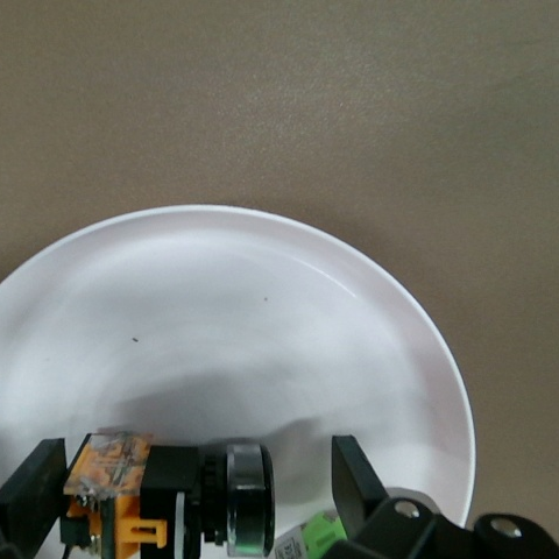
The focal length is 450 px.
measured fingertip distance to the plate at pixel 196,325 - 0.044 m
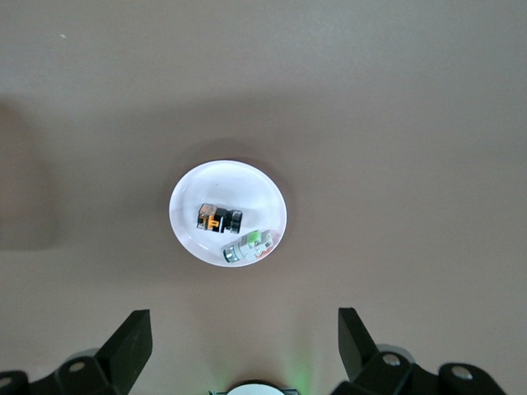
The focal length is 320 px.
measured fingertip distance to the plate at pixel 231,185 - 0.345 m
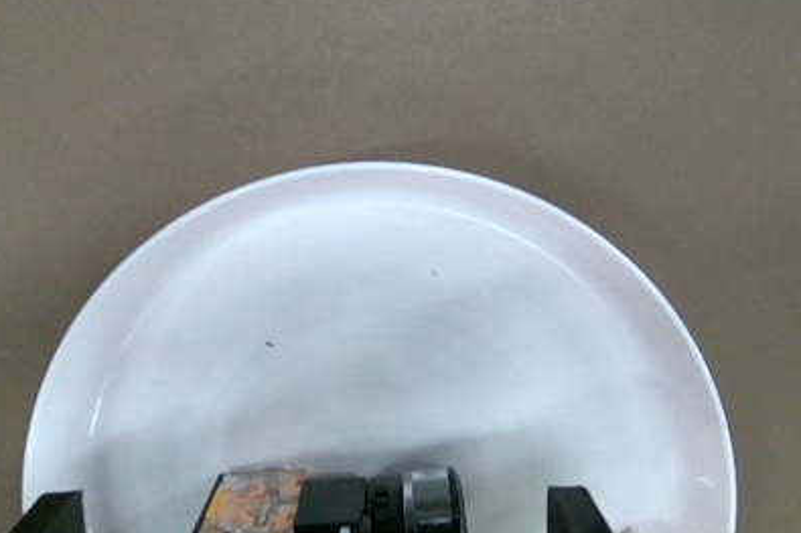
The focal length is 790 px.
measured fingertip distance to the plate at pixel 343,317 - 0.059 m
